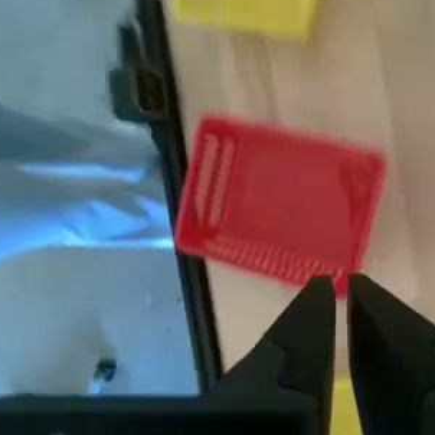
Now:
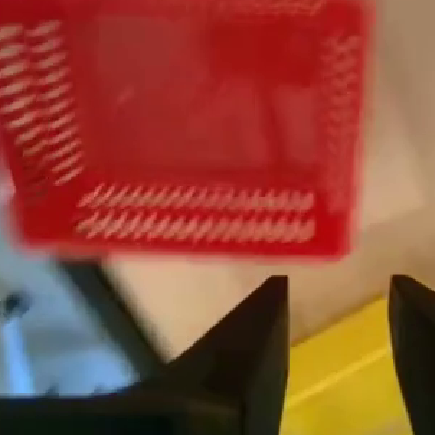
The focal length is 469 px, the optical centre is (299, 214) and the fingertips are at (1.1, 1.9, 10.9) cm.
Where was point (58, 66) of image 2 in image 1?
[227, 167]
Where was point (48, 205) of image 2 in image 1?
[198, 233]
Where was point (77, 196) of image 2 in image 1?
[214, 234]
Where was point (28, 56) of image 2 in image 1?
[216, 158]
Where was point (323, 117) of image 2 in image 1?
[357, 224]
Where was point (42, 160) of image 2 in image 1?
[203, 211]
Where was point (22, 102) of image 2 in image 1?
[206, 181]
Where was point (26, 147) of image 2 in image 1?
[199, 202]
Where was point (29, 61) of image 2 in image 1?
[216, 160]
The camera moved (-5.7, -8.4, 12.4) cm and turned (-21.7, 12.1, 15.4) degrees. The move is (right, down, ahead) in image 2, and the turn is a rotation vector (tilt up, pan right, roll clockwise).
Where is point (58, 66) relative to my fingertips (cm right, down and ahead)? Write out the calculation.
In image 1: (227, 167)
Lens distortion: small
With the camera's turn undone = (227, 167) rotated by (21.7, -12.1, -15.4) degrees = (67, 4)
Parallax in y = 4 - 66 = -62 px
Pixels from centre = 4 - 214 = -210 px
Depth = (focal length · move down - pixels from centre · move ahead) / parallax = (469 · (-8.4) - (-210) · 12.4) / (-62) = (-3939.6 - (-2604)) / (-62) = -1335.6 / (-62) = 21.5 cm
Right of the camera = (x - centre x) · depth / focal length = (58 - 299) · 21.5 / 469 = -11.0 cm
Down from the camera = (y - centre y) · depth / focal length = (66 - 214) · 21.5 / 469 = -6.8 cm
From the fingertips = (right, down, depth) - fingertips = (-11.0, -6.8, 21.5) - (1.1, 1.9, 10.9) = (-12.1, -8.7, 10.6) cm
Between the fingers? no
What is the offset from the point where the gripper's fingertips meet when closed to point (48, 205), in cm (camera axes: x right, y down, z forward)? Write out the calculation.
In image 1: (198, 233)
Lens distortion: small
With the camera's turn undone = (198, 233) rotated by (21.7, -12.1, -15.4) degrees = (64, 90)
Parallax in y = 90 - 205 = -115 px
Pixels from centre = 90 - 214 = -124 px
Depth = (focal length · move down - pixels from centre · move ahead) / parallax = (469 · (-8.4) - (-124) · 12.4) / (-115) = (-3939.6 - (-1537.6)) / (-115) = -2402 / (-115) = 20.9 cm
Right of the camera = (x - centre x) · depth / focal length = (48 - 299) · 20.9 / 469 = -11.2 cm
Down from the camera = (y - centre y) · depth / focal length = (205 - 214) · 20.9 / 469 = -0.4 cm
From the fingertips = (right, down, depth) - fingertips = (-11.2, -0.4, 20.9) - (1.1, 1.9, 10.9) = (-12.3, -2.3, 10.0) cm
Between the fingers? no
